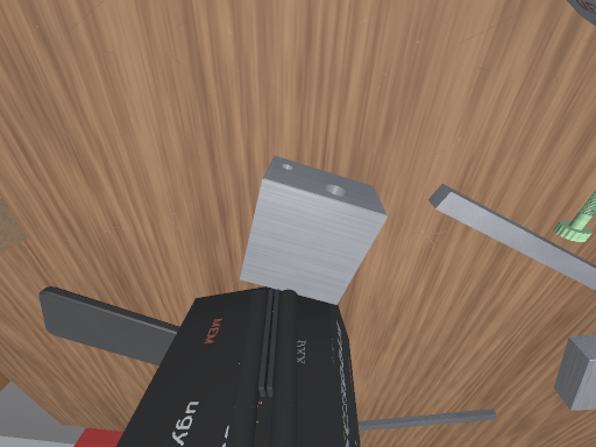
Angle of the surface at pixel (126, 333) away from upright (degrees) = 90
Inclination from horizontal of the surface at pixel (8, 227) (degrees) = 90
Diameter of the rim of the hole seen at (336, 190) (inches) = 0.5
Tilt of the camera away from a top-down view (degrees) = 33
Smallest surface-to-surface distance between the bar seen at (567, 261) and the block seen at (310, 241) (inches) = 1.3
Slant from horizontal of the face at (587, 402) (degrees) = 0
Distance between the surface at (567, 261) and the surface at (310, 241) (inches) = 6.3
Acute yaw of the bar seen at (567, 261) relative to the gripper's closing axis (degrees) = 25
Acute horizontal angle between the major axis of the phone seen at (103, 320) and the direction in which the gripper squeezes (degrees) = 23
